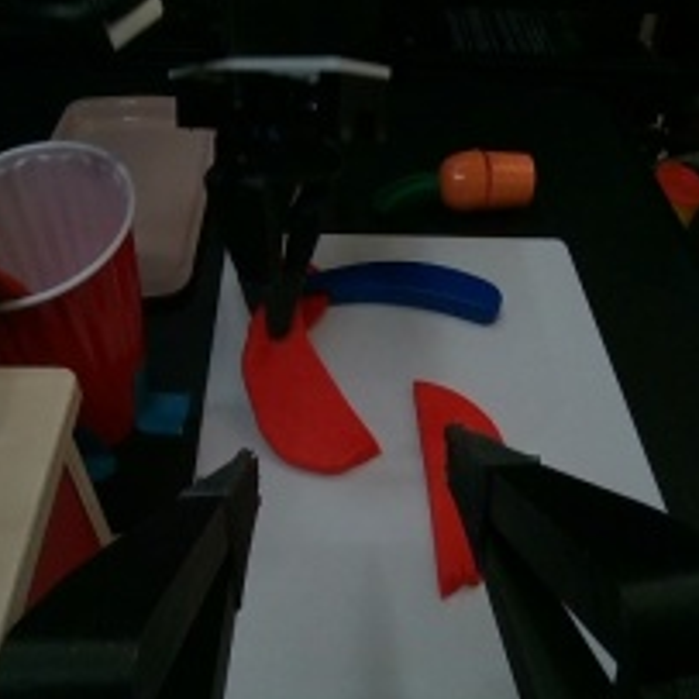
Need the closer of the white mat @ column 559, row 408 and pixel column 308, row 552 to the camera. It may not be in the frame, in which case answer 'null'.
Going with pixel column 308, row 552.

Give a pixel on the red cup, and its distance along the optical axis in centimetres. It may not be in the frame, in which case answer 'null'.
column 39, row 259, 29 centimetres

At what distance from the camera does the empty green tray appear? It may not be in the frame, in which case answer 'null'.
null

